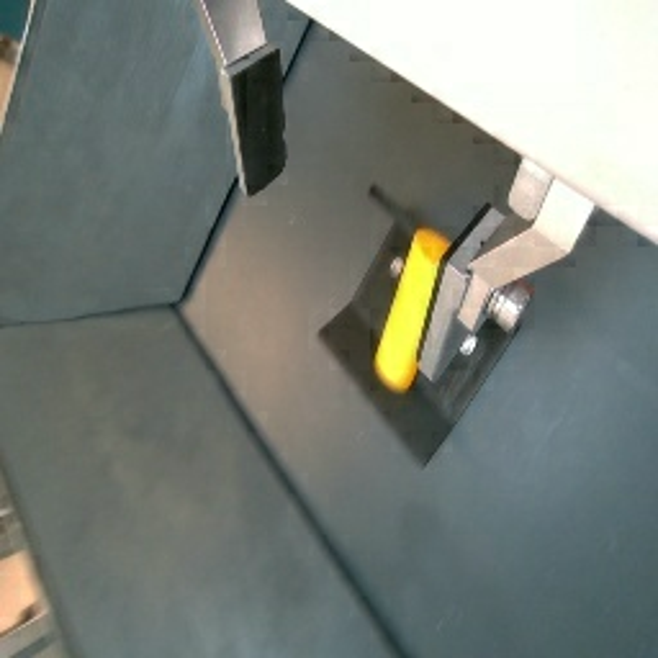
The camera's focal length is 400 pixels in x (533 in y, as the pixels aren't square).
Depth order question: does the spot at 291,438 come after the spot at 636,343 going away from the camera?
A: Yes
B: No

A

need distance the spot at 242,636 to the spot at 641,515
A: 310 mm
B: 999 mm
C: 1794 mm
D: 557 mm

A

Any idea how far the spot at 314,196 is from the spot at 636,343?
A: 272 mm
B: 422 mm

A

